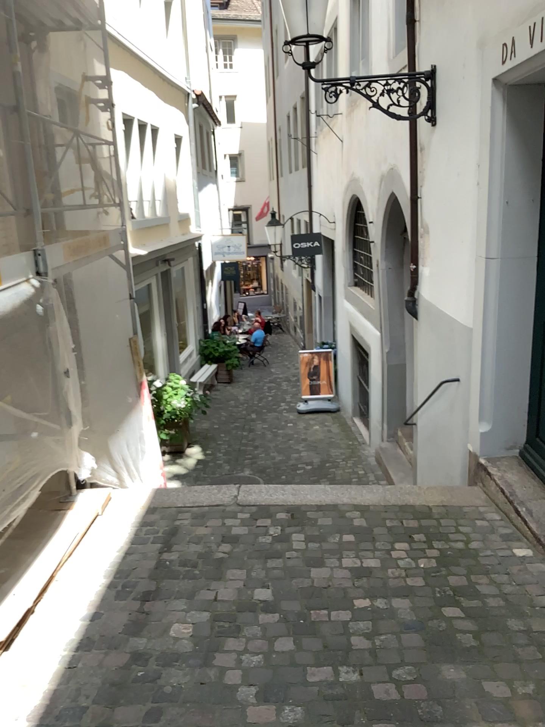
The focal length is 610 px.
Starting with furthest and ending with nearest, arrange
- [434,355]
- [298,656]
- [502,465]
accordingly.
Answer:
[434,355] → [502,465] → [298,656]

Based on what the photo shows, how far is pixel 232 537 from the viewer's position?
3.52 metres

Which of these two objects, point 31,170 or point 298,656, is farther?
point 31,170

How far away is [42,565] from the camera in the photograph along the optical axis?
3.17 m

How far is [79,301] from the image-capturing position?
447cm

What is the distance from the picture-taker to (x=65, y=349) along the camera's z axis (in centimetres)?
391

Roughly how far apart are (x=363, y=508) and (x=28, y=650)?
7.00ft

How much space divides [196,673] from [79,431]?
237 centimetres

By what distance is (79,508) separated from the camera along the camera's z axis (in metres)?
3.96

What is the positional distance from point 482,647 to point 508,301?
219cm

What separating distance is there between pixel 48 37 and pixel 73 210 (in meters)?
1.09

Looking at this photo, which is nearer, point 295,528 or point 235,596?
point 235,596

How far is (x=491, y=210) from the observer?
12.2 feet

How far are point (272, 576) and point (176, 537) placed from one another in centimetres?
77

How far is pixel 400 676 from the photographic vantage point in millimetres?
2193

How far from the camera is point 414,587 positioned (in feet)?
9.28

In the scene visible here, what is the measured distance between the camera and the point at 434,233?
186 inches

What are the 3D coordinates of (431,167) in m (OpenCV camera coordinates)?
(1.22, -1.50, 4.69)

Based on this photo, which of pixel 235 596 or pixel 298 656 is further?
pixel 235 596

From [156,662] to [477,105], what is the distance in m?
3.56

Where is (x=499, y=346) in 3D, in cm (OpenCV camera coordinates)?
(145, -10, 390)

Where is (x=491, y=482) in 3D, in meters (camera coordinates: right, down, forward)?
(1.41, 0.79, 3.95)

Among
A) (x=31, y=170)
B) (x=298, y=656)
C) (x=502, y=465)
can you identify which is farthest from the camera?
(x=502, y=465)
